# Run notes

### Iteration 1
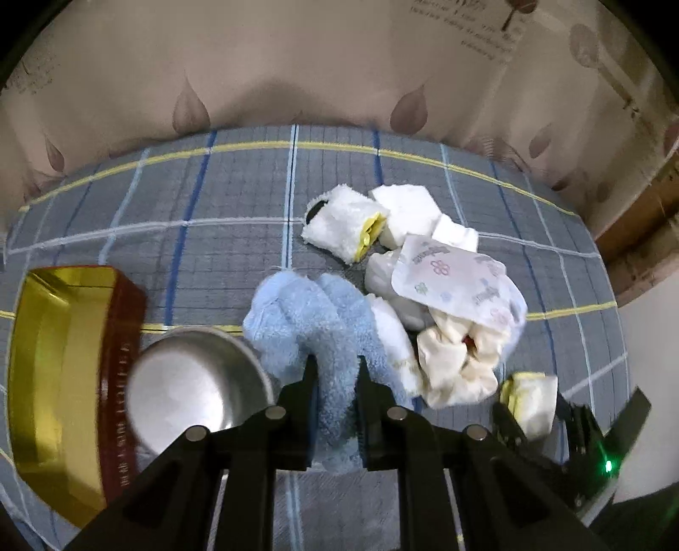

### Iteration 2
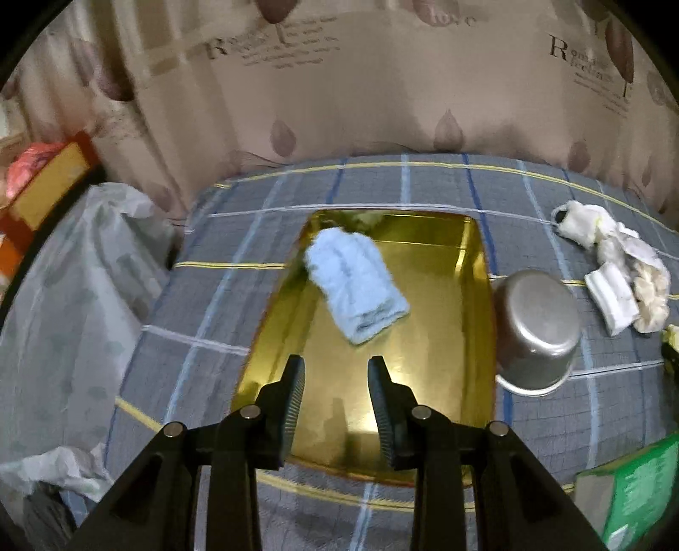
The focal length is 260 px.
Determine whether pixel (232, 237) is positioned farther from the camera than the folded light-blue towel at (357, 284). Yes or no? Yes
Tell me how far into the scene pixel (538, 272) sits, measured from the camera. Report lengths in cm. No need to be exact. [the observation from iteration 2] 19
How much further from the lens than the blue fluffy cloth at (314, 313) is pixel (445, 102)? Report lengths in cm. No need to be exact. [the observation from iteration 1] 12
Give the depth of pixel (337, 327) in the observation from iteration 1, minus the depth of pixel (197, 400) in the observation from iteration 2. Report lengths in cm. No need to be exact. -9
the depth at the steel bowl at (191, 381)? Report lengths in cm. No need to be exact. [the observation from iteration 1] 14
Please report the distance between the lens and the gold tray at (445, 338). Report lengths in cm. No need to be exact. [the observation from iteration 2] 21
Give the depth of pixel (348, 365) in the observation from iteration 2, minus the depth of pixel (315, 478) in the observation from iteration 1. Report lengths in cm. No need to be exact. 6
